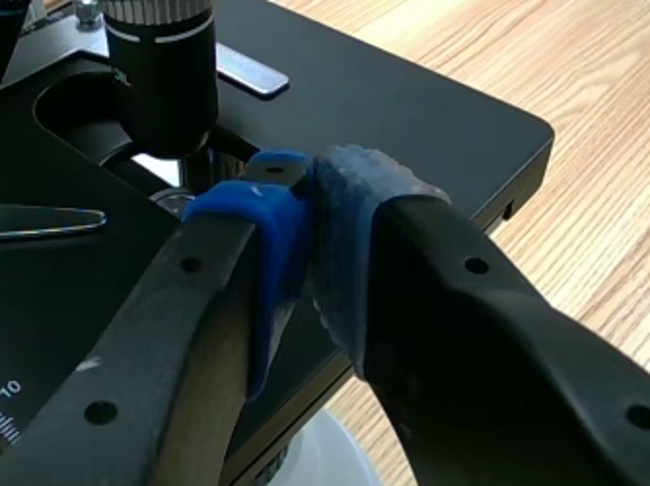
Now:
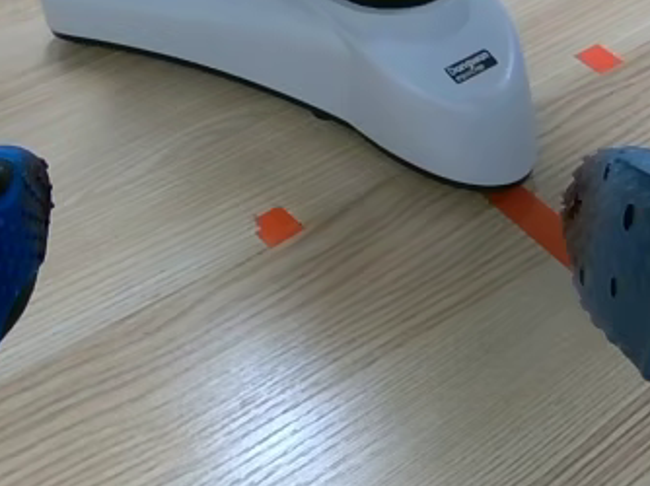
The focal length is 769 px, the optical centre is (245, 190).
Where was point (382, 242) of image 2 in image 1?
out of view
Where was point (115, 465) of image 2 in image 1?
out of view
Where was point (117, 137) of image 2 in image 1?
out of view
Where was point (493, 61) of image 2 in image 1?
out of view
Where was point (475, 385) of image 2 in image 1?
out of view
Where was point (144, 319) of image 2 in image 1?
out of view
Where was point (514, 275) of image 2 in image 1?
out of view
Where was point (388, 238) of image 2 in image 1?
out of view
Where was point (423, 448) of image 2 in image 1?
out of view
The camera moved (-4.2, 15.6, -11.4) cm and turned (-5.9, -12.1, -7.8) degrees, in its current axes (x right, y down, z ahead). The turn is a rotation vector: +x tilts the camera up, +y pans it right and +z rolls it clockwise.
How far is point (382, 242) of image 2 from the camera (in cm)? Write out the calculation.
Same point in image 1: out of view, so can't triangulate
Depth ≈ 35.0 cm
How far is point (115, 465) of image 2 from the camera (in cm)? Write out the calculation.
Same point in image 1: out of view, so can't triangulate
Depth ≈ 28.8 cm
